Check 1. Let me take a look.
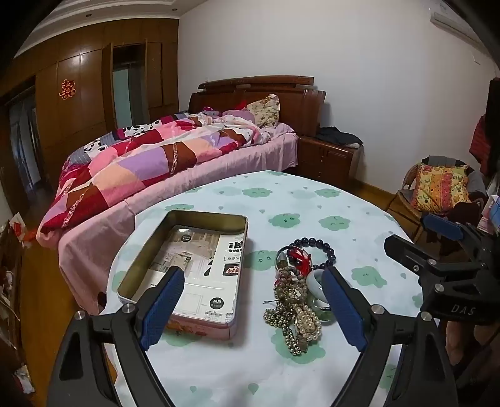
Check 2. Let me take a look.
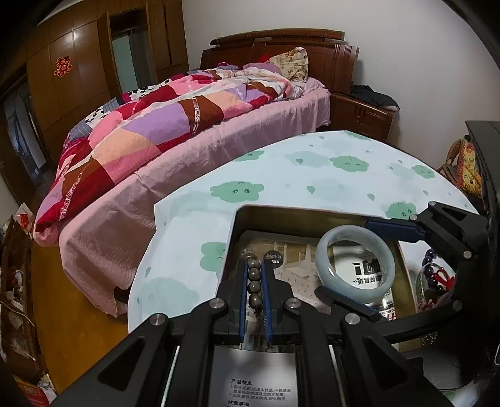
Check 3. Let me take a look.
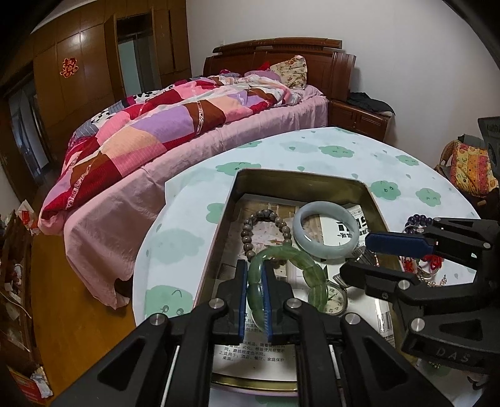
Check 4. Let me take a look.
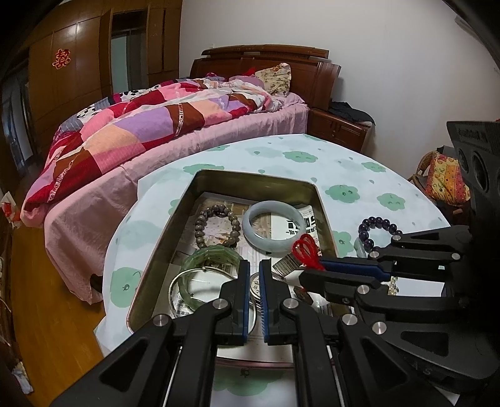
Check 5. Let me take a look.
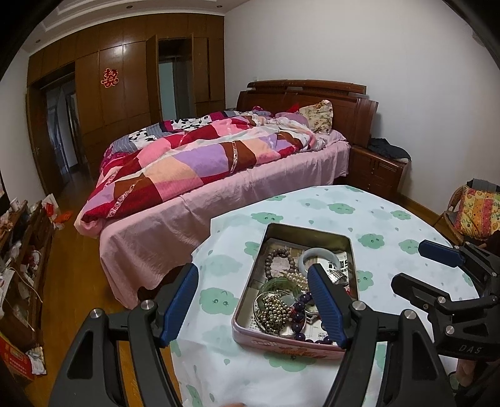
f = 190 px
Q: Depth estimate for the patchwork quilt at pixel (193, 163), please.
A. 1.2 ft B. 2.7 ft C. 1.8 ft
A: B
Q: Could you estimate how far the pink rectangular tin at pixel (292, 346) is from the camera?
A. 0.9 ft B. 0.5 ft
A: B
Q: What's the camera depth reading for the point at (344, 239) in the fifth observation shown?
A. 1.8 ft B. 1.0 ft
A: B
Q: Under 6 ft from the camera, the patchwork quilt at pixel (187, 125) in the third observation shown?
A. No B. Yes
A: B
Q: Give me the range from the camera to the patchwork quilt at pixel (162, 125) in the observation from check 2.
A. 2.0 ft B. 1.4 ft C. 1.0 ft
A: A
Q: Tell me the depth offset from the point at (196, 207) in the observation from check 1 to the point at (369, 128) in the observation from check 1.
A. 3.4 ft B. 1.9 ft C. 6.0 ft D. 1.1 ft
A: A
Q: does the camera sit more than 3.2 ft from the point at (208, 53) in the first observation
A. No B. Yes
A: B
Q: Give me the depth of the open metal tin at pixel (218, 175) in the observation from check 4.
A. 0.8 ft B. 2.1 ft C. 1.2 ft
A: A
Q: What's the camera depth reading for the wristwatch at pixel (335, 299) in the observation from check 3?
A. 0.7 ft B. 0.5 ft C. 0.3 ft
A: B
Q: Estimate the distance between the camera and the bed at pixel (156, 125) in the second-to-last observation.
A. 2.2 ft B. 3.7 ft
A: A
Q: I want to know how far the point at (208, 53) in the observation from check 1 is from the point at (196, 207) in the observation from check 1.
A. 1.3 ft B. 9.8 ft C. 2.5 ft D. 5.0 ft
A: B
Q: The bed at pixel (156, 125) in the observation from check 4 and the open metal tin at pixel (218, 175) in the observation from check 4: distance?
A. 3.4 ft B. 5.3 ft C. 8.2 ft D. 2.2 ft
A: D
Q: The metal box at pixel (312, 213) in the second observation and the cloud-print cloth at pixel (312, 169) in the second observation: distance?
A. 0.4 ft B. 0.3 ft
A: A
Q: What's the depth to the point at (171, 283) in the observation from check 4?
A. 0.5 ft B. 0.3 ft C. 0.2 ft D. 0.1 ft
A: A
